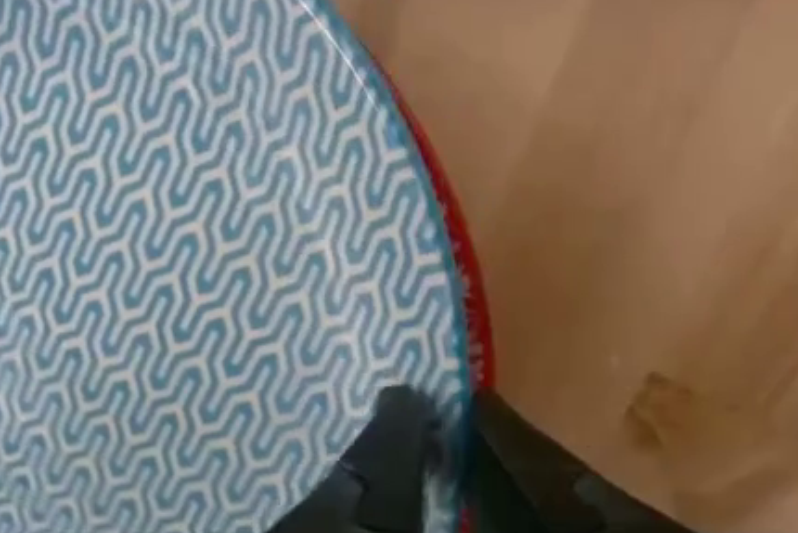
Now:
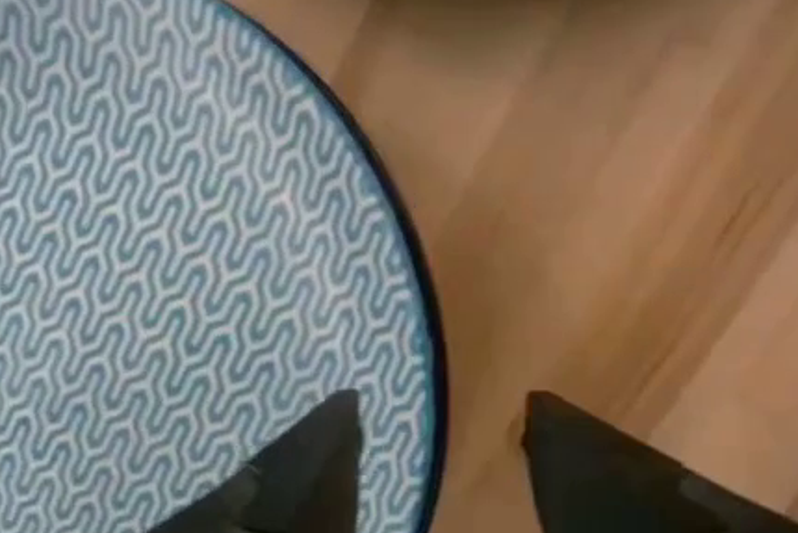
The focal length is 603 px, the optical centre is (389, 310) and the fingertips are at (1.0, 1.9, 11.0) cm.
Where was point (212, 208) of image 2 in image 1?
[208, 163]
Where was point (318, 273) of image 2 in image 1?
[331, 247]
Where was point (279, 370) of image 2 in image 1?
[282, 365]
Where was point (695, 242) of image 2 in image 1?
out of view
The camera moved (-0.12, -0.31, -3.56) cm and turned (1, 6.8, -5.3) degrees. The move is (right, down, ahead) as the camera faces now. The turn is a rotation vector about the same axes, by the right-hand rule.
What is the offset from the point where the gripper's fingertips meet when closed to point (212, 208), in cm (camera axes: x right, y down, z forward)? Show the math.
Same point in image 1: (208, 163)
Lens distortion: small
Corrected for the turn = (208, 163) rotated by (-1, -6.8, 5.3) degrees = (143, 148)
Shift in x = 143 - 212 = -69 px
Pixels from centre = 143 - 389 = -246 px
Depth = (focal length * move right - pixels from centre * move ahead) / shift = (603 * (-0.12) - (-246) * (-3.56)) / (-69) = (-72.36 - 875.76) / (-69) = -948.12 / (-69) = 13.7 cm
Right of the camera = (x - centre x) * depth / focal length = (212 - 389) * 13.7 / 603 = -4.0 cm
Down from the camera = (y - centre y) * depth / focal length = (208 - 310) * 13.7 / 603 = -2.3 cm
From the fingertips = (right, down, depth) - fingertips = (-4.0, -2.3, 13.7) - (1.0, 1.9, 11.0) = (-5.0, -4.2, 2.7) cm
Between the fingers? no
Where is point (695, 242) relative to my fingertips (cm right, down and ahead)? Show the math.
Same point in image 1: out of view, so can't triangulate
Depth by eye ≈ 15.4 cm
Right of the camera = (x - centre x) * depth / focal length = (695 - 389) * 15.4 / 603 = 7.8 cm
Down from the camera = (y - centre y) * depth / focal length = (242 - 310) * 15.4 / 603 = -1.7 cm
From the fingertips = (right, down, depth) - fingertips = (7.8, -1.7, 15.4) - (1.0, 1.9, 11.0) = (6.8, -3.6, 4.4) cm
Between the fingers? no
